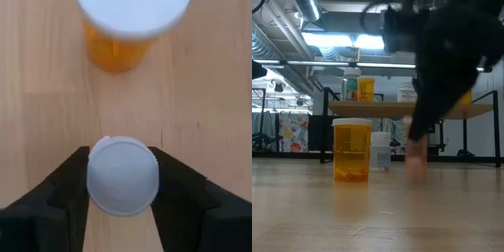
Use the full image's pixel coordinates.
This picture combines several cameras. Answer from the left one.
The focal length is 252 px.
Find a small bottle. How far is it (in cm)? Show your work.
Pixel: (122, 173)
Edges: (122, 136), (122, 215)
Apparent span = 215 - 136 = 79 px
Physical span ≈ 2.7 cm
Distance from the camera = focal length × physical span / apparent span = 252 × 2.7 / 79 = 8.6 cm
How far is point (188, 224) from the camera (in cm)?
6.7
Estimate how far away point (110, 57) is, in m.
0.13
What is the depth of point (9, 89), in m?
0.15
